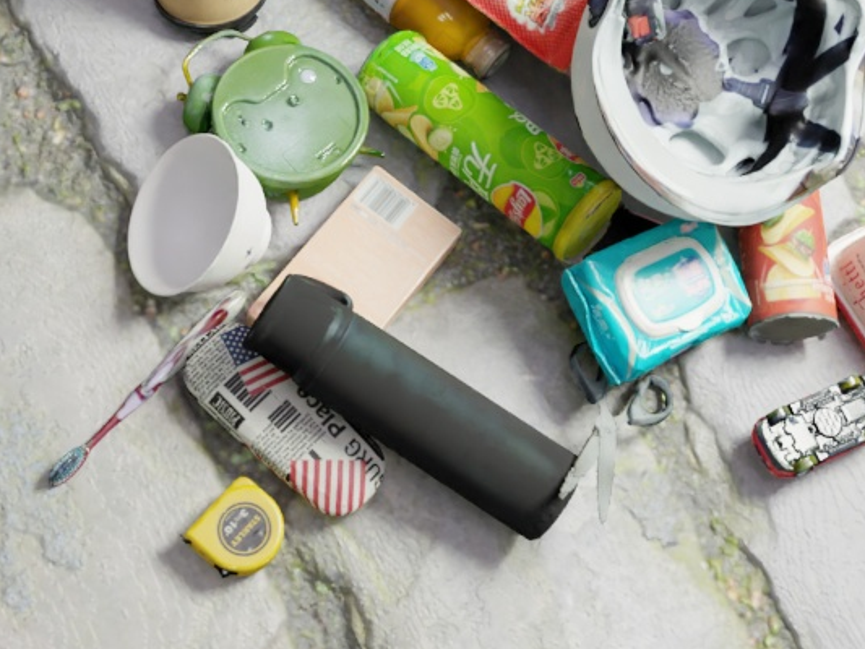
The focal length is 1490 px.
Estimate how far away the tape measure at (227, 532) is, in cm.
99.8
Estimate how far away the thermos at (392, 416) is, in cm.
103.0
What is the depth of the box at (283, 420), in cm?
103.6
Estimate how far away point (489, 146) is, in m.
1.092
